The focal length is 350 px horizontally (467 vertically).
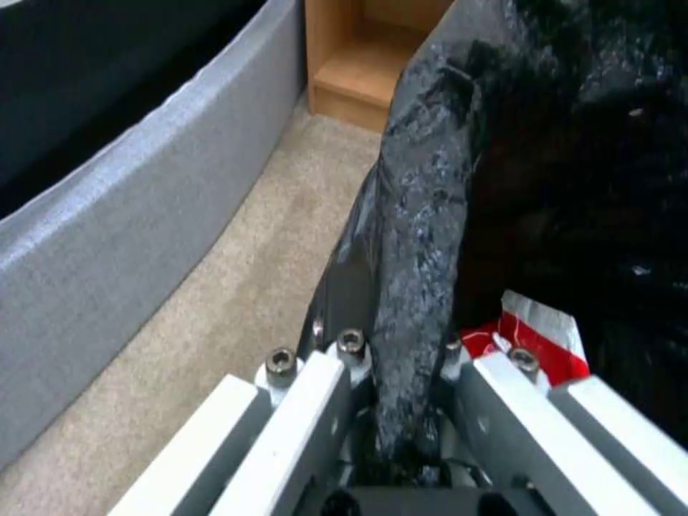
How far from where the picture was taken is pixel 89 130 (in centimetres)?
40.7

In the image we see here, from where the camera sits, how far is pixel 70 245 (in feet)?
1.233

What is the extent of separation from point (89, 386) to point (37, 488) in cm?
9.3

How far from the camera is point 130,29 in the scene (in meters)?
0.416

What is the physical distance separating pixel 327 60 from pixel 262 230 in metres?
0.361

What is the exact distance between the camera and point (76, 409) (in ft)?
1.427

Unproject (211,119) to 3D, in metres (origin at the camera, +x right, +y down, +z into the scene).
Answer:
(-0.190, -0.149, 0.504)

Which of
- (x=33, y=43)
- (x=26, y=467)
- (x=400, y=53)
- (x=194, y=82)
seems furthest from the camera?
(x=400, y=53)

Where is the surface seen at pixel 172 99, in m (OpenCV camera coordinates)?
(-0.234, -0.162, 0.479)

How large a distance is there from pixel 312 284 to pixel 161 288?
8.63 inches

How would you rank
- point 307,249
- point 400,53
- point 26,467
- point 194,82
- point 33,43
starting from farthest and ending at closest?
point 400,53 → point 307,249 → point 194,82 → point 26,467 → point 33,43

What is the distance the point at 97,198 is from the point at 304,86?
52.7 centimetres

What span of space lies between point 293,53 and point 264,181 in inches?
8.59

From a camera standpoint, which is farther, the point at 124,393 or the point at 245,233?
the point at 245,233

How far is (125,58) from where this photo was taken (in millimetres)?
420

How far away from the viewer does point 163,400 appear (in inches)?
17.57

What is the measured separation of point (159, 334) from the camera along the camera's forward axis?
495 mm

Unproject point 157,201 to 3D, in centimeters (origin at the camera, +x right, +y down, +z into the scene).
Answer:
(-24.2, -5.3, 45.6)

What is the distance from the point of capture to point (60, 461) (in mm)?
404

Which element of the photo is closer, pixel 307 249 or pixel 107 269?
pixel 107 269

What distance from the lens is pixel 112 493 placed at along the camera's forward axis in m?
0.390

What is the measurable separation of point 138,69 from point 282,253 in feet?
0.900

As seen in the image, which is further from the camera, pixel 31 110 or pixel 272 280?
pixel 272 280
